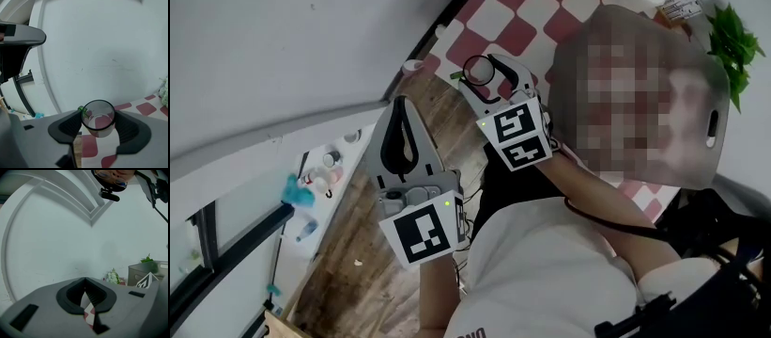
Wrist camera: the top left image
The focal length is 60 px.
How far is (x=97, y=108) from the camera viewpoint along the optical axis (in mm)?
104

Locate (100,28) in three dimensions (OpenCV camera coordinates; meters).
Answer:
(0.088, -0.377, 0.294)

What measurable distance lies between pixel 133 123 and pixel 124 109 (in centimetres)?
20.1

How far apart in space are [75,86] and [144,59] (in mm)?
627

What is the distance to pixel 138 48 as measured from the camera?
0.292 metres

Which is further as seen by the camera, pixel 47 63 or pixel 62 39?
pixel 47 63

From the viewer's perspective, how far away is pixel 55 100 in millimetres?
540

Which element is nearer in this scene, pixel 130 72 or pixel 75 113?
pixel 75 113

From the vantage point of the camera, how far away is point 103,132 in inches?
2.85

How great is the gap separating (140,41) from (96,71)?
17.78 inches

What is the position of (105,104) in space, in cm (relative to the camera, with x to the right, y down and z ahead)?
(3.6, 3.7, 9.5)

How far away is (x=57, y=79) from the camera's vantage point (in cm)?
46.7

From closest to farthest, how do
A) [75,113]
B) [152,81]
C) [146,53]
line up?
[75,113]
[146,53]
[152,81]

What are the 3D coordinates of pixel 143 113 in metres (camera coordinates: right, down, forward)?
(0.215, 0.119, 0.140)

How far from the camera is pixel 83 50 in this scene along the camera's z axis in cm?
36.8

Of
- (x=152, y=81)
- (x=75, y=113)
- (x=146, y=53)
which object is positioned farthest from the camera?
(x=152, y=81)

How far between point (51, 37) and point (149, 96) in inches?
28.99

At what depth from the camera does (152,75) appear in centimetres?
33.5

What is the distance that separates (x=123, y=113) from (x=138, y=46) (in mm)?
541

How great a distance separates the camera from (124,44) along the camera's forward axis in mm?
308

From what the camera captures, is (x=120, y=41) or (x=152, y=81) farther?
(x=152, y=81)

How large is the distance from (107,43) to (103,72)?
0.700 ft

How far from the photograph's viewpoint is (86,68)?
411mm
